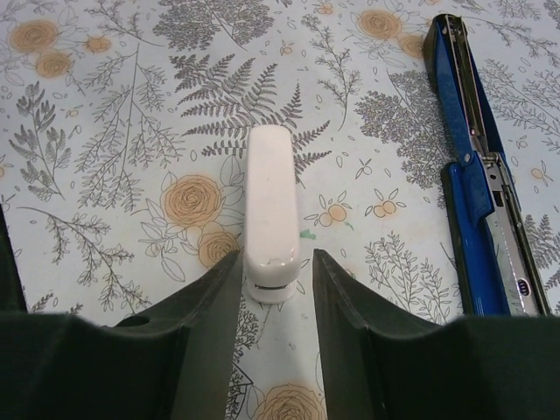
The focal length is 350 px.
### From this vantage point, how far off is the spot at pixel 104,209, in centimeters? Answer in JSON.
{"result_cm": 22.8}

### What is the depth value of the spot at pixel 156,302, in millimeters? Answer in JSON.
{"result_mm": 205}

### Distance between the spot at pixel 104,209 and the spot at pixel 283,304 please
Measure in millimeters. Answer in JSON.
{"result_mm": 134}

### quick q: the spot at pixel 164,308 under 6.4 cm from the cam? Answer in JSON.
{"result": false}

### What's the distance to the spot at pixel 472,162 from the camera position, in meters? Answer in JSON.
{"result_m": 0.223}

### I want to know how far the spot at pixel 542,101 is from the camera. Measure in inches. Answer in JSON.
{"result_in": 11.1}

